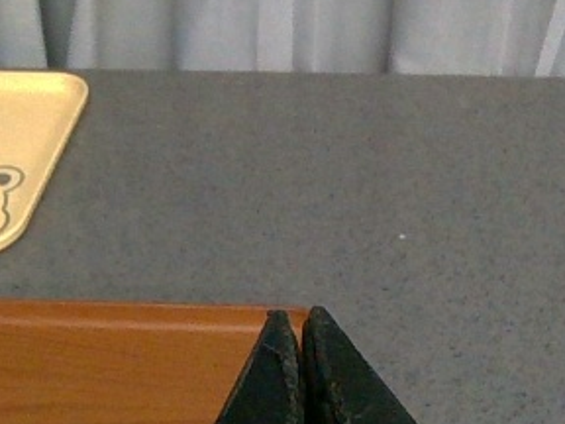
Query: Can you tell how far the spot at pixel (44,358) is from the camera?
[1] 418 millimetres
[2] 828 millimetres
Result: 1
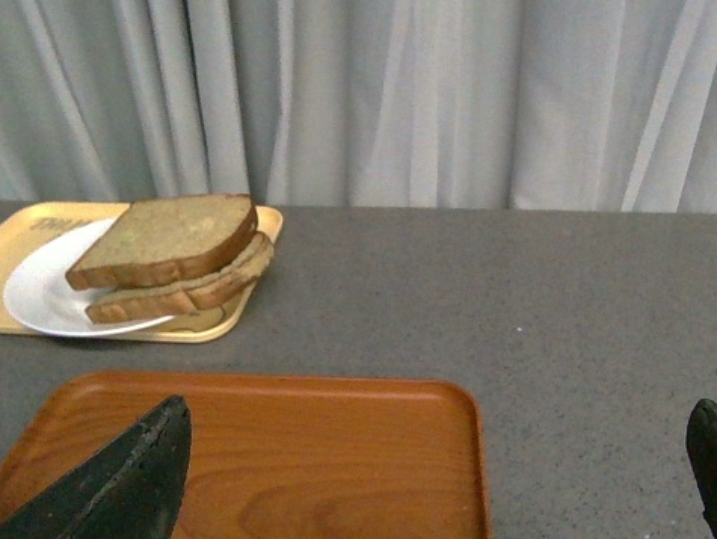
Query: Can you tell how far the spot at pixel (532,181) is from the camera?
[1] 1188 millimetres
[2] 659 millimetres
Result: 2
